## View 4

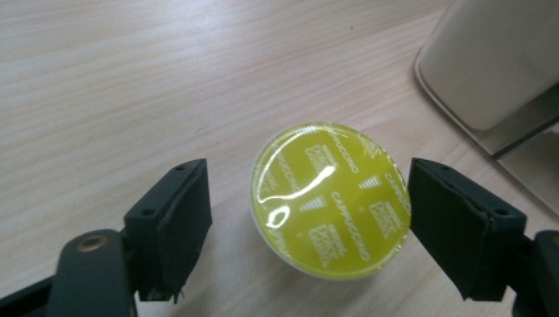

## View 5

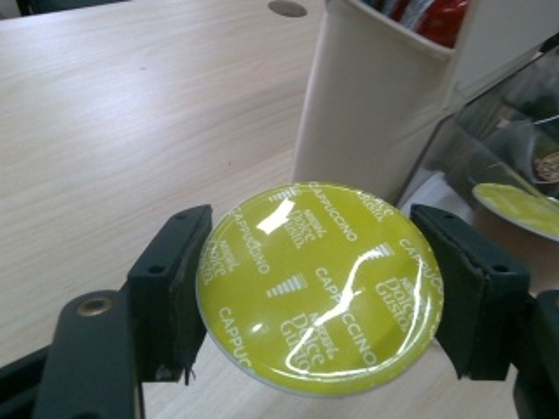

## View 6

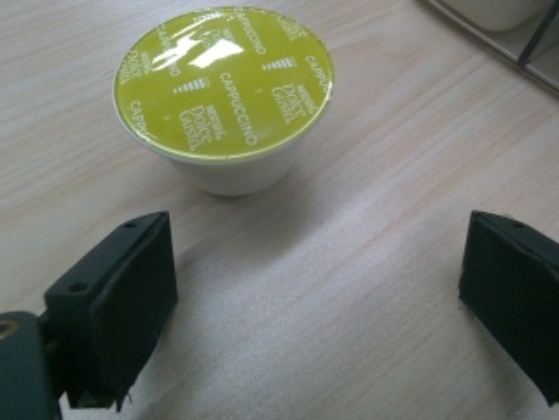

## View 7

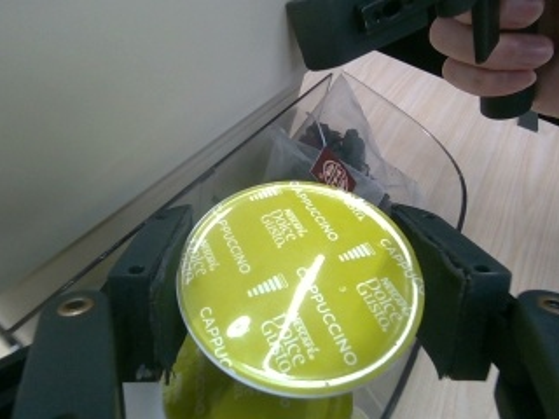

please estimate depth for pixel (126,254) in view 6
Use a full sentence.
The photo places pixel (126,254) in view 6 at a depth of 7.2 cm.
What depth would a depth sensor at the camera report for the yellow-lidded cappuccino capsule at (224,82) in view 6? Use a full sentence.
The yellow-lidded cappuccino capsule at (224,82) in view 6 lies at roughly 9.3 cm from the camera.
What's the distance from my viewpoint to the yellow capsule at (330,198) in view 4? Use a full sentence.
The distance between the lens and the yellow capsule at (330,198) in view 4 is 9.2 cm.
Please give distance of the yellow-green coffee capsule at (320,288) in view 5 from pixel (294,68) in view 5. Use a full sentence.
Between the yellow-green coffee capsule at (320,288) in view 5 and pixel (294,68) in view 5, the distance is 34.2 cm.
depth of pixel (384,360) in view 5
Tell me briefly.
Pixel (384,360) in view 5 sits 7.0 cm from the camera.
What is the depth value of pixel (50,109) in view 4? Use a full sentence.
Seen from the camera, pixel (50,109) in view 4 lies at a depth of 13.4 cm.
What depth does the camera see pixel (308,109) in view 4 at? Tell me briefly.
The depth of pixel (308,109) in view 4 is 16.0 cm.
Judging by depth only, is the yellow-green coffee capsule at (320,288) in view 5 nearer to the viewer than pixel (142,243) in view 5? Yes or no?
yes
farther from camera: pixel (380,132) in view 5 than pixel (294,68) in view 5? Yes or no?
no
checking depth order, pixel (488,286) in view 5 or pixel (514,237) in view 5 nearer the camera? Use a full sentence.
Out of pixel (488,286) in view 5 and pixel (514,237) in view 5, closest to the camera is pixel (488,286) in view 5.
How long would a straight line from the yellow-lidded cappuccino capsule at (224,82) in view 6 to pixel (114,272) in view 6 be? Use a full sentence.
The Euclidean distance from the yellow-lidded cappuccino capsule at (224,82) in view 6 to pixel (114,272) in view 6 measures 5.2 cm.
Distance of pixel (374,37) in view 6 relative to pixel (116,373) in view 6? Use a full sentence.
The Euclidean distance from pixel (116,373) in view 6 to pixel (374,37) in view 6 measures 15.4 cm.
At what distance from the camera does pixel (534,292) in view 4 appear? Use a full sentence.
Measured from the camera, pixel (534,292) in view 4 is 5.9 cm away.
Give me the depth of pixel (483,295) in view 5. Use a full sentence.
From where the picture was taken, pixel (483,295) in view 5 is about 7.1 cm away.
